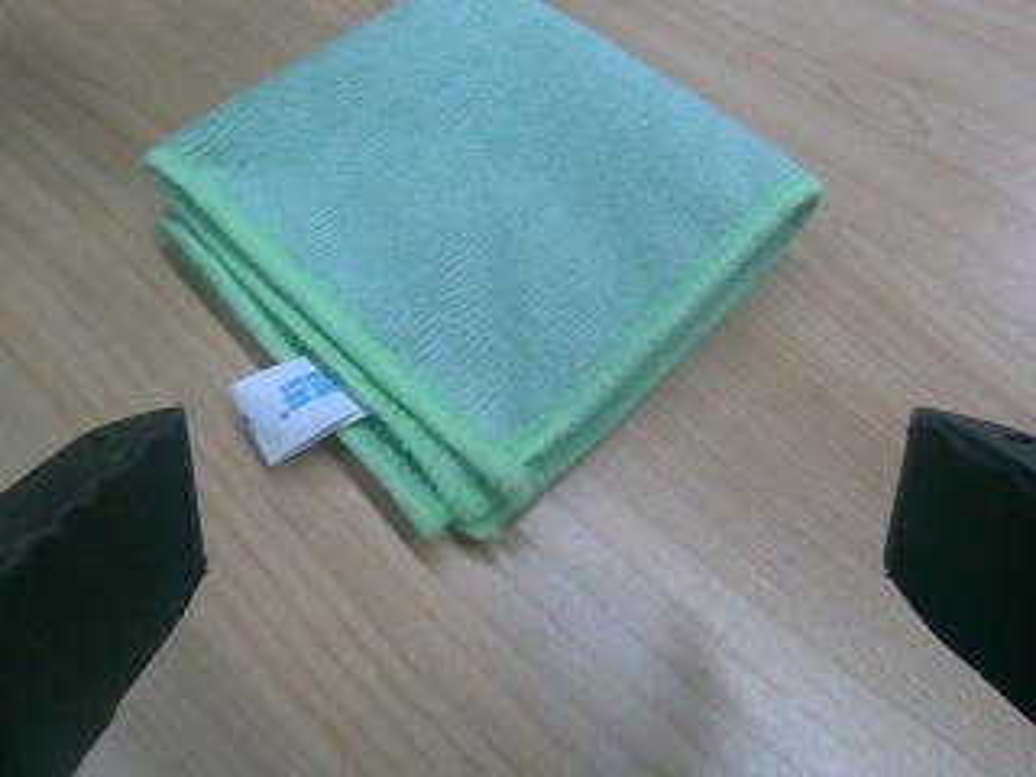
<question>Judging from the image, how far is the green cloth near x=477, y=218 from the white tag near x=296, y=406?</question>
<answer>6.0 centimetres</answer>
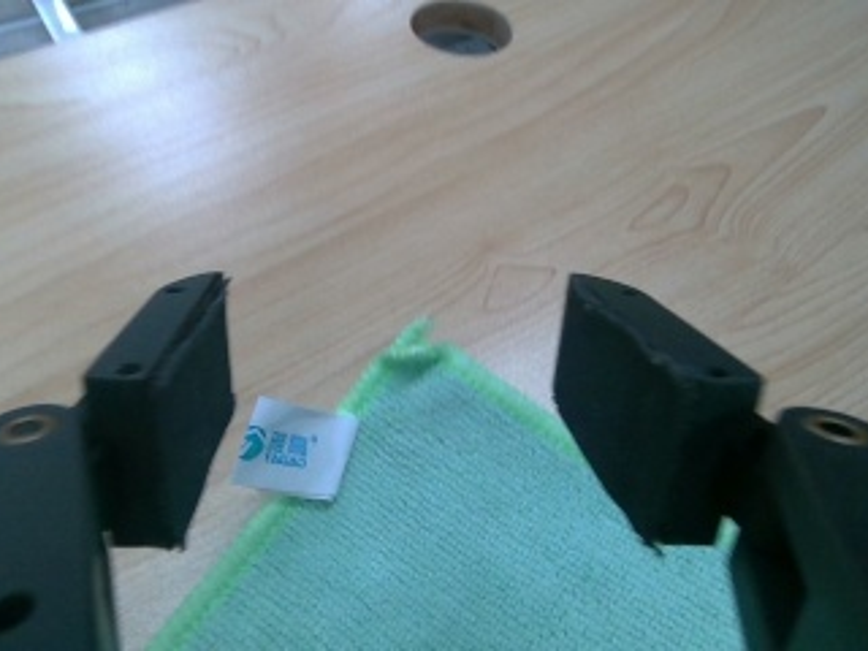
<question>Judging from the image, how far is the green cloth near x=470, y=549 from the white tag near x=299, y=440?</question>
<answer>5.3 centimetres</answer>
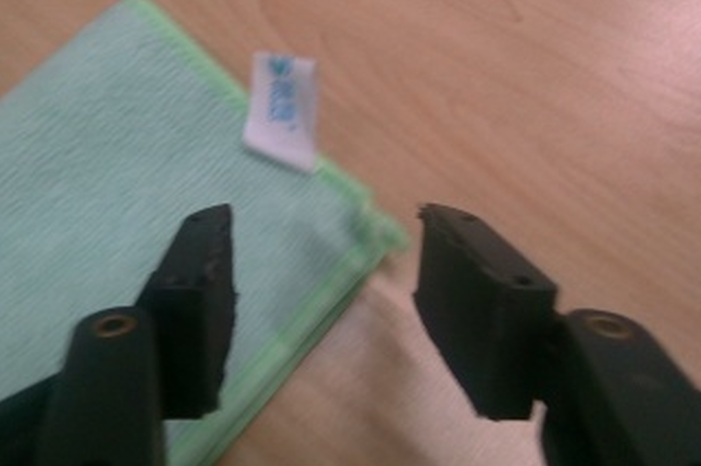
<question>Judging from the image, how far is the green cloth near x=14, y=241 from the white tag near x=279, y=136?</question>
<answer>8.8 centimetres</answer>
